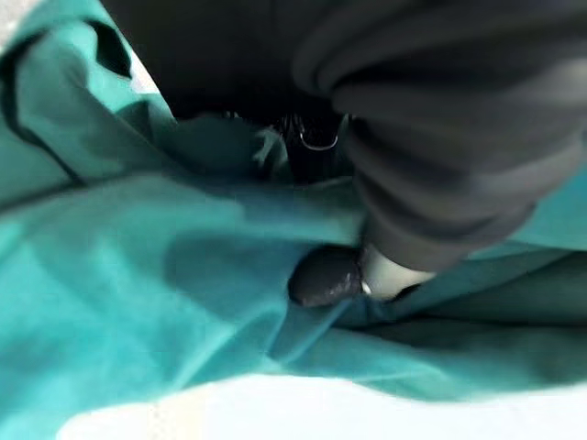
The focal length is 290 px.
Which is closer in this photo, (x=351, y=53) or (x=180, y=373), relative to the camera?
(x=351, y=53)

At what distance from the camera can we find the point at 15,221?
0.320ft

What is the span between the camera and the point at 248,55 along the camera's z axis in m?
0.07

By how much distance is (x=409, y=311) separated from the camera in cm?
9.5

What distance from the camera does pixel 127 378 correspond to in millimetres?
87

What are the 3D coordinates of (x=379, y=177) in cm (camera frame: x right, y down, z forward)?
(1.7, -1.3, 6.2)

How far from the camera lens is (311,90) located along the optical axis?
6.9 cm

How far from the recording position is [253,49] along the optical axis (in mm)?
67

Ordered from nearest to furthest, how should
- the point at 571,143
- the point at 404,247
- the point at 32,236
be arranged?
the point at 571,143
the point at 404,247
the point at 32,236

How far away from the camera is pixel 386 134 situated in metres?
0.06

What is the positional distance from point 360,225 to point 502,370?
0.182ft

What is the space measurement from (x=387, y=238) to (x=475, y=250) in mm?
23

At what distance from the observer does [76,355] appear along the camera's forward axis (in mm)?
83

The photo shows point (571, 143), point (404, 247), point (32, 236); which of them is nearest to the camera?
point (571, 143)

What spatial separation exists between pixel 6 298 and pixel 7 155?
55 mm

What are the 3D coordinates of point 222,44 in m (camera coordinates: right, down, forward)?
(-0.019, -0.046, 0.069)

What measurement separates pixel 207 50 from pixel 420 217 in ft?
0.22

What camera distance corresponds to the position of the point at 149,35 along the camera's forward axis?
0.216 ft

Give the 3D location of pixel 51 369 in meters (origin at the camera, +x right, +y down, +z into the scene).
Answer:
(-0.069, 0.037, 0.079)

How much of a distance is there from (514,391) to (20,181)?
17.6 centimetres

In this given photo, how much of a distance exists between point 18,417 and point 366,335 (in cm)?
10.5

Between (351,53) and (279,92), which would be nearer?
(351,53)

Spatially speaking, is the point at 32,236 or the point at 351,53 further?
the point at 32,236
